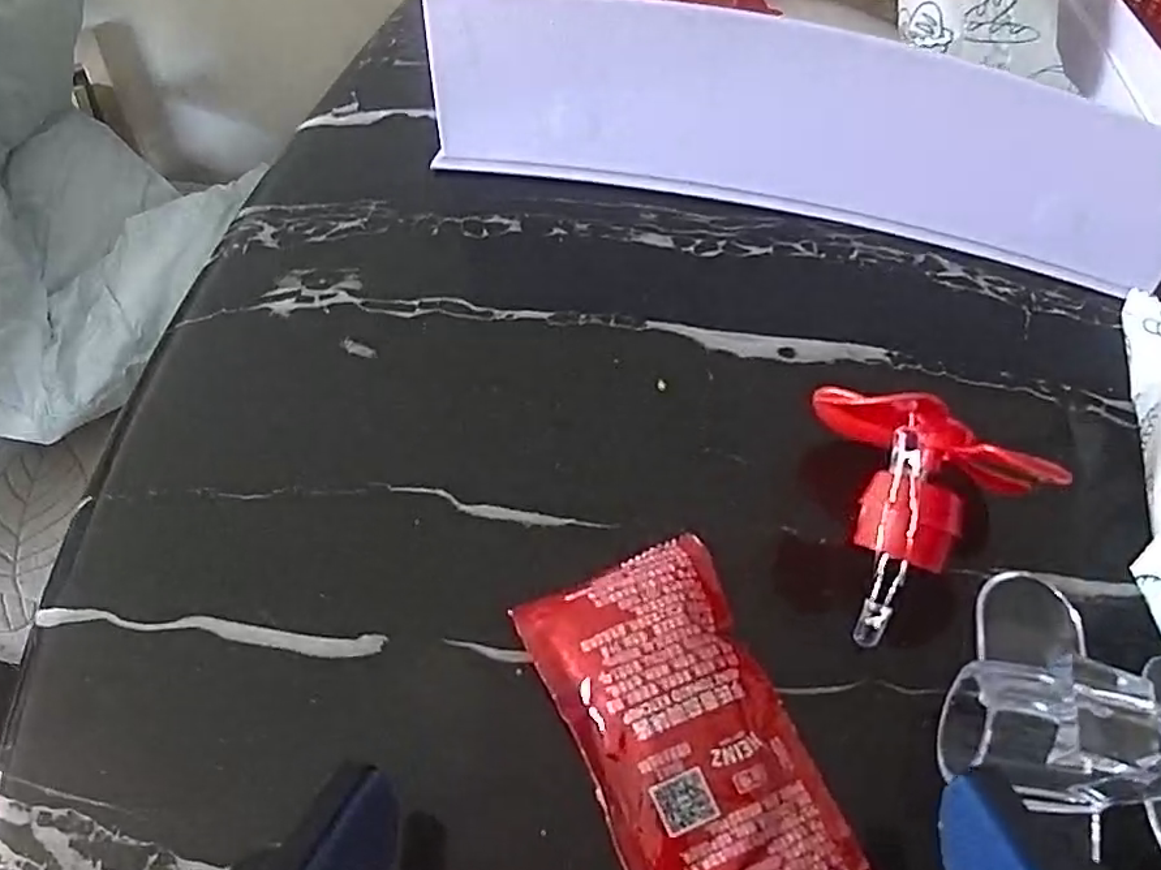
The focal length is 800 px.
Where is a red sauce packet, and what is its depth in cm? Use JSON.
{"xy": [736, 849], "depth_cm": 12.5}
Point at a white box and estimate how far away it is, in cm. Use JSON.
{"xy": [809, 108], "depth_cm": 18.2}
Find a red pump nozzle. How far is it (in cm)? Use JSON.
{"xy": [910, 520], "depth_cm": 14.0}
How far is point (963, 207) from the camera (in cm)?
19.8
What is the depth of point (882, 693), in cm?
14.5
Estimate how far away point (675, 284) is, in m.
0.194
